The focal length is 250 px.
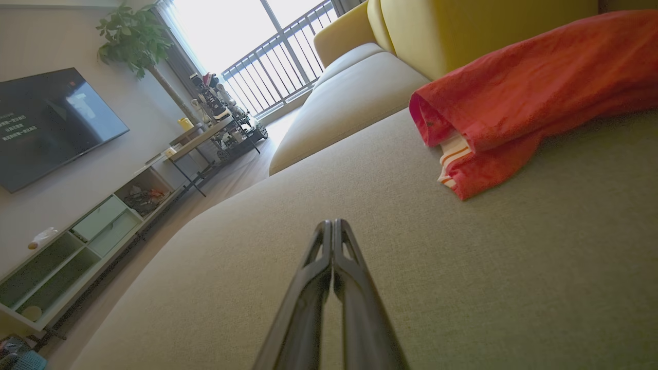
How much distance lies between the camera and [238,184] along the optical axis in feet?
7.236

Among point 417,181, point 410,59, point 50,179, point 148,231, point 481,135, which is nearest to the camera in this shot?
point 481,135

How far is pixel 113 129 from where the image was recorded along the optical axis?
99.48 inches

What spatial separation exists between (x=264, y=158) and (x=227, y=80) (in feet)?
7.443

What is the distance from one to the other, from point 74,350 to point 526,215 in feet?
7.002

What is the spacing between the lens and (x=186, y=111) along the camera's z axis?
3.342 metres

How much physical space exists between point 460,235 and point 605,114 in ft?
0.515

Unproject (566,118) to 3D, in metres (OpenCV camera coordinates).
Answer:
(0.193, -0.071, 0.199)

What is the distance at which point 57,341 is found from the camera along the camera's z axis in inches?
61.57

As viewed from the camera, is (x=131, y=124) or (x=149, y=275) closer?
(x=149, y=275)

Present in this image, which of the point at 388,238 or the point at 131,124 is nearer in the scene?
the point at 388,238

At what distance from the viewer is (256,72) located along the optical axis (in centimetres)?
383.0

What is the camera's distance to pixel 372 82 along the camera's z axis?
0.879 m

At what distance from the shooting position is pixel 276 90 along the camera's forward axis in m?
3.947

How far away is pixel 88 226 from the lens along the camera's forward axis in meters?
1.803

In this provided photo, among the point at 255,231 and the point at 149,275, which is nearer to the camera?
the point at 255,231

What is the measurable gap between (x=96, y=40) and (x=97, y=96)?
82.7cm

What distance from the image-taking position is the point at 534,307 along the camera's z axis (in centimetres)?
15.2

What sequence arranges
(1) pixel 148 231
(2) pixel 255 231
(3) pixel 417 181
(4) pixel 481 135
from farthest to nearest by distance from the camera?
(1) pixel 148 231 > (2) pixel 255 231 > (3) pixel 417 181 > (4) pixel 481 135

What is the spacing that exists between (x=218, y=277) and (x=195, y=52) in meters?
4.409

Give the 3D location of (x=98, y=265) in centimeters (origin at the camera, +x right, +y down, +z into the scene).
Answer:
(-171.1, 44.2, 182.0)

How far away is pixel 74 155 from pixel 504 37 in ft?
10.036

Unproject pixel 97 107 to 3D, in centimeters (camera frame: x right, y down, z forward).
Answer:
(-232.5, -99.1, 245.2)
